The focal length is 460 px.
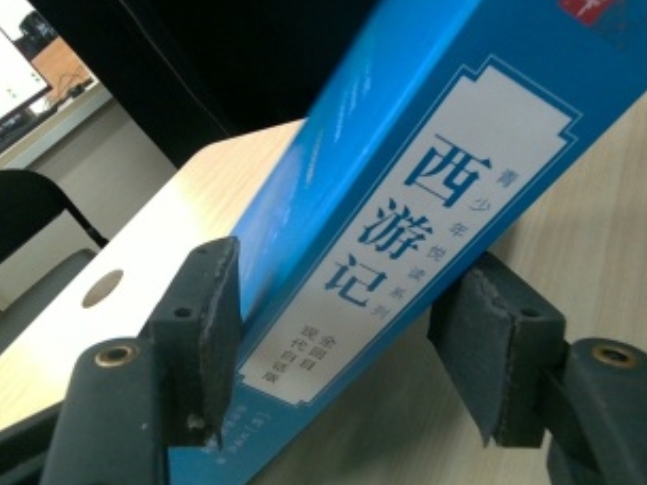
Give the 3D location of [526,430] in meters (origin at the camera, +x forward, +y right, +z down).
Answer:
(0.078, 0.033, 0.031)

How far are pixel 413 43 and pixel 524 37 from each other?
19 millimetres

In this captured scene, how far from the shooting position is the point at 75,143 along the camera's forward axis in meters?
1.53

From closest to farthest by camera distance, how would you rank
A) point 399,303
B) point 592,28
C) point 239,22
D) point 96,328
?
point 592,28 < point 399,303 < point 96,328 < point 239,22

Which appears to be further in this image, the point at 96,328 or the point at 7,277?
the point at 7,277

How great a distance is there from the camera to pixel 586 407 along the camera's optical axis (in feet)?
0.21

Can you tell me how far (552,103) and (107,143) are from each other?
5.815 feet

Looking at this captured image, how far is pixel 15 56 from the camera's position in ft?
5.01

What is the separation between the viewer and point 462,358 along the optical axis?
0.09 metres

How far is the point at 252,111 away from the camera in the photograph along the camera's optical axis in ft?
4.56

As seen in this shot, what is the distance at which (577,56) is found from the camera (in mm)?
67

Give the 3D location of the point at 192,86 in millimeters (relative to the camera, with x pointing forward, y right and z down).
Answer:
(1336, -386, -460)

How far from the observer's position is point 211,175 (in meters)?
0.52

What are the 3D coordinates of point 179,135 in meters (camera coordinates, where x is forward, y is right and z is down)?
(1.406, -0.447, -0.333)

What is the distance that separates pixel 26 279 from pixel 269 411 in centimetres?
160.8

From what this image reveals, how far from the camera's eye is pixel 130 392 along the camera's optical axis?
59 mm

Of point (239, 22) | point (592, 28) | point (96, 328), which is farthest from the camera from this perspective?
point (239, 22)

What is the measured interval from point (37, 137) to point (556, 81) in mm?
1699

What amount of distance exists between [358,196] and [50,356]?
406 mm

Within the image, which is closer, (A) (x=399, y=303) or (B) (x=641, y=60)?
(B) (x=641, y=60)

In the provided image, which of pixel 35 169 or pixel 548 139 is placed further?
pixel 35 169

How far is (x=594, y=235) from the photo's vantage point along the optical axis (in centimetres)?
21.4

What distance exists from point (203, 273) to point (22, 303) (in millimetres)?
1457
